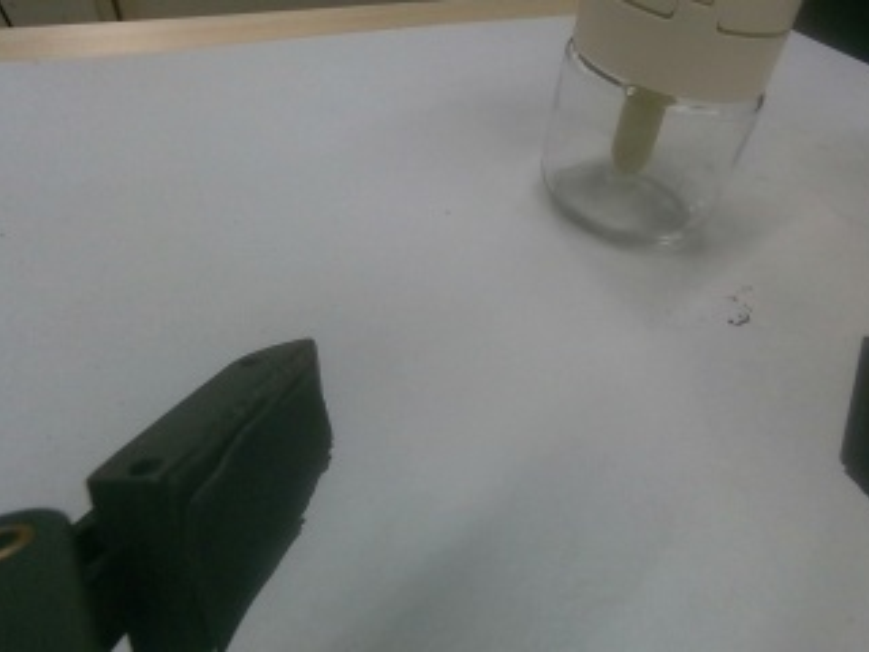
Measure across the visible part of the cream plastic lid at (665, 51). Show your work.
Actual size ≈ 7.3 cm
Endpoints: (579, 51), (780, 51)
Size in the image = 780 - 579 = 201 px
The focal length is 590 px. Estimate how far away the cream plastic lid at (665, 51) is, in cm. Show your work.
Depth = focal length * actual size / size in the image = 590 * 7.3 / 201 = 21.4 cm
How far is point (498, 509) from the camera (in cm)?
16.1
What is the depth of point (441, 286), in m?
0.22
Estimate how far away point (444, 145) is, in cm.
29.5
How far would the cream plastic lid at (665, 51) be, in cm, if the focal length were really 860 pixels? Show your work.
Depth = focal length * actual size / size in the image = 860 * 7.3 / 201 = 31.2 cm
